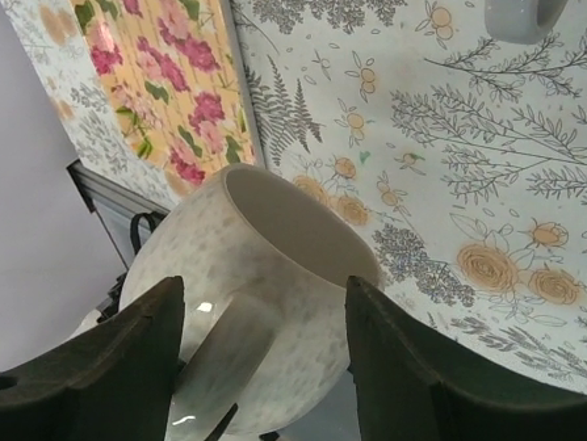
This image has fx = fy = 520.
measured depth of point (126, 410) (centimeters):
8.5
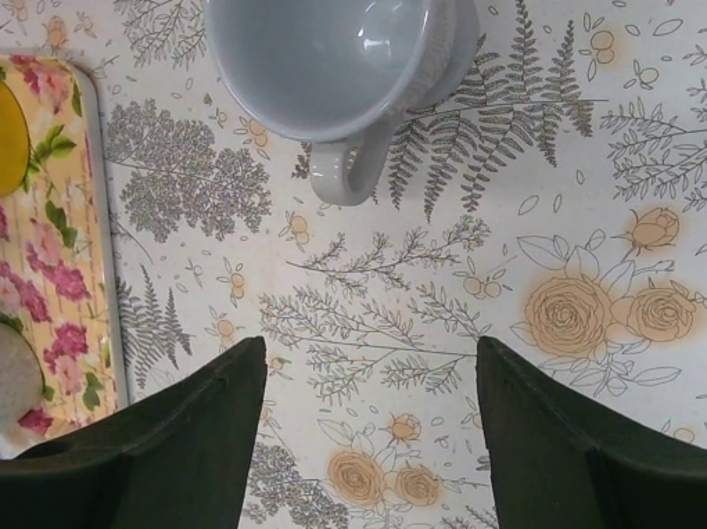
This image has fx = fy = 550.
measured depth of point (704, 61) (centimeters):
21.1
